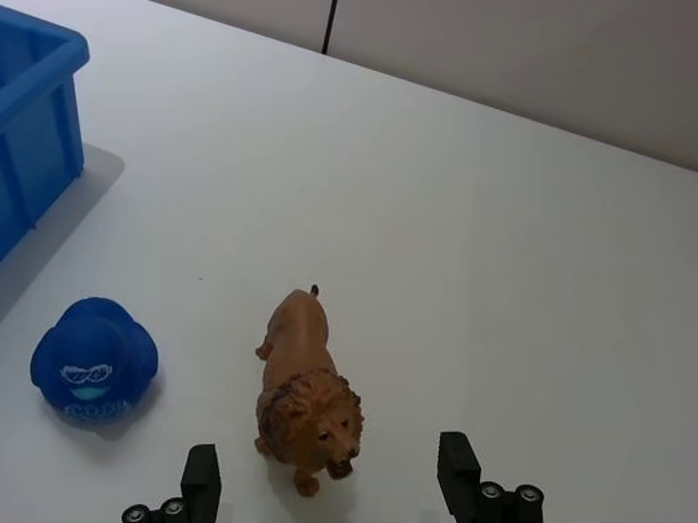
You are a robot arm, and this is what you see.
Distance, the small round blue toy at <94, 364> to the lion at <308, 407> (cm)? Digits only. 8.3
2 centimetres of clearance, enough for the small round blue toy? no
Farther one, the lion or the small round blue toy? small round blue toy
